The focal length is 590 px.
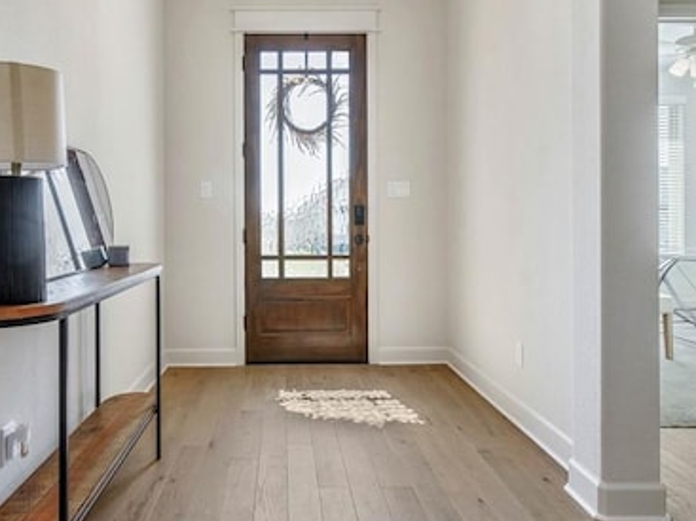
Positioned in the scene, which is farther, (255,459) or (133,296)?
(133,296)

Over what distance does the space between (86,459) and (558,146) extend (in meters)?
2.17

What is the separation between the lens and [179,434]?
288 cm

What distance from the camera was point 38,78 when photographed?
1.30 m

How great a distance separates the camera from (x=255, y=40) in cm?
406

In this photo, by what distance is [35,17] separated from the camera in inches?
75.6

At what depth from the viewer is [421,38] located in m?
4.16

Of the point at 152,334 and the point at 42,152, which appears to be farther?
the point at 152,334

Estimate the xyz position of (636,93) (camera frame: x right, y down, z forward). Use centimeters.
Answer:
(98, -58, 205)

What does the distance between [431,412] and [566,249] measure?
126 centimetres

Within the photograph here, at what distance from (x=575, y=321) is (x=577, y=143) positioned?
0.67m

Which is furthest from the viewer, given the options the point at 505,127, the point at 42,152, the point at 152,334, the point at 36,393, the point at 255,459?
the point at 152,334

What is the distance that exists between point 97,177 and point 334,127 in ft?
6.68

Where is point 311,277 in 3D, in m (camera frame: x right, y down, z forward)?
(-0.27, 0.11, 4.24)

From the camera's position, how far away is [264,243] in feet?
13.7

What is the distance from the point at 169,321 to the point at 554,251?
268 centimetres

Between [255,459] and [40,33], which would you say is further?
[255,459]

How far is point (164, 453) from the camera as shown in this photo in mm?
2639

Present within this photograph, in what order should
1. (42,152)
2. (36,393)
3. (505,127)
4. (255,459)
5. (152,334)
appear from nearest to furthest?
(42,152)
(36,393)
(255,459)
(505,127)
(152,334)

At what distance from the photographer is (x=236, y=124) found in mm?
4056

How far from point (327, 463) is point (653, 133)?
180 centimetres

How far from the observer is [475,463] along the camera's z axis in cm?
262

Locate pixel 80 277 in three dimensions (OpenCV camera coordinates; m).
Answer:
(-0.92, 0.06, 1.97)
